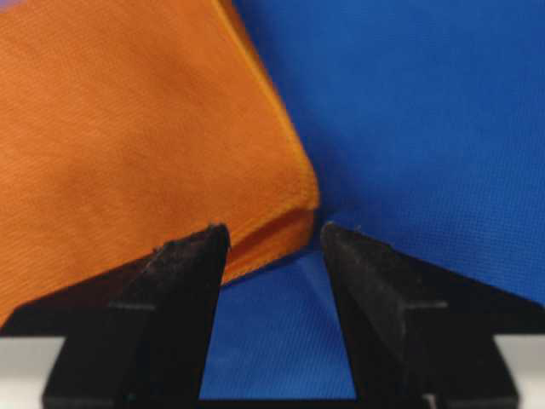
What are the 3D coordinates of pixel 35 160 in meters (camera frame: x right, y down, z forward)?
(-0.091, -0.020, 0.216)

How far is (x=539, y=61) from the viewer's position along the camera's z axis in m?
0.205

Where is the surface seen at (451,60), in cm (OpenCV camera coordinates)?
(6.9, -5.8, 21.0)

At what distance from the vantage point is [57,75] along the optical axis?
0.734ft

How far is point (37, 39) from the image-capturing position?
227mm

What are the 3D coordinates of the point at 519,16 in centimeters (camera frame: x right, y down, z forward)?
(9.6, -7.5, 21.1)

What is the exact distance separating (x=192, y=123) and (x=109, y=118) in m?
0.033

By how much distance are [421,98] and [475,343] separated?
0.147 metres

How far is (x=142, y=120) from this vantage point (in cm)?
21.8

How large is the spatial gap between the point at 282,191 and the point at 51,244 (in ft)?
0.292

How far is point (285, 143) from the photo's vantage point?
21.4cm

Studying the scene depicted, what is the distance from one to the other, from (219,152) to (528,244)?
0.117 m

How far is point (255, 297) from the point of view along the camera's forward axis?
195 millimetres

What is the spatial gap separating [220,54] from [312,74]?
0.040m

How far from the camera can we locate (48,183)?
8.41 inches

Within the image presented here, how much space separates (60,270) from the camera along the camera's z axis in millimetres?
206

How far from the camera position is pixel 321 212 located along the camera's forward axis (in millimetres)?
203

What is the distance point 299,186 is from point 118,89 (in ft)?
0.272
